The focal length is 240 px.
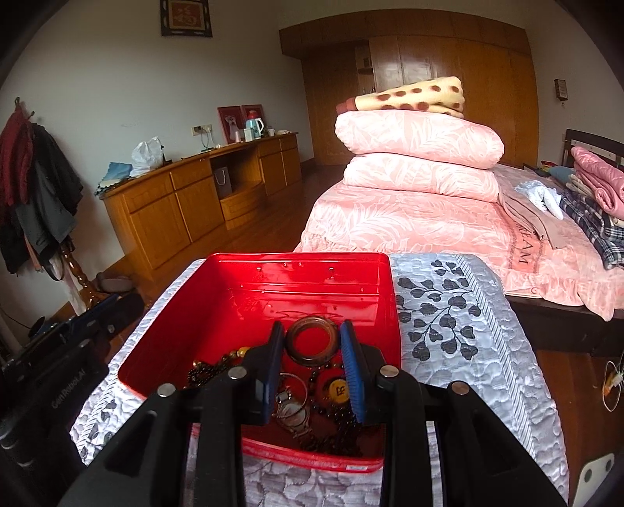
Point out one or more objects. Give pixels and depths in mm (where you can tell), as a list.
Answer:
- quilted cover [460,335]: 232 mm
- coat stand [79,275]
- round yellow pendant [338,388]: 200 mm
- dark brown ring bangle [311,341]
- red plastic box [250,281]: 342 mm
- watch [291,410]: 186 mm

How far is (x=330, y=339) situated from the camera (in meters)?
0.12

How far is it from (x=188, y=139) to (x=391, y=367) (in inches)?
95.14

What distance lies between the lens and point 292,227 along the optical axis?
5.962 feet

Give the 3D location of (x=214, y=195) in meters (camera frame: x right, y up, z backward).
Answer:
(-0.764, 0.549, -1.708)

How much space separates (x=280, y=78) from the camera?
2715 millimetres

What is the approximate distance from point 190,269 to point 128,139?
5.795 feet

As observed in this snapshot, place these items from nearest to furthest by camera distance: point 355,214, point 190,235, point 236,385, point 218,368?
point 236,385 < point 218,368 < point 355,214 < point 190,235

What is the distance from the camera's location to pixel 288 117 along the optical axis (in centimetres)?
307.8

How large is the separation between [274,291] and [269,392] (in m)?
0.27

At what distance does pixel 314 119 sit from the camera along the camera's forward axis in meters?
3.51

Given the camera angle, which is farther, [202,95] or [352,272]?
[202,95]

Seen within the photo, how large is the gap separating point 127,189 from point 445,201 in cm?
162.3

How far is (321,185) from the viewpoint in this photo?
9.074 feet

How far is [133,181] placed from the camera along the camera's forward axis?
3.550ft

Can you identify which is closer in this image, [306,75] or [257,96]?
[257,96]

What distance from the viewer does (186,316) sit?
0.27 metres

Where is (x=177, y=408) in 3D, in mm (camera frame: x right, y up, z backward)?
(-44, -47, -59)
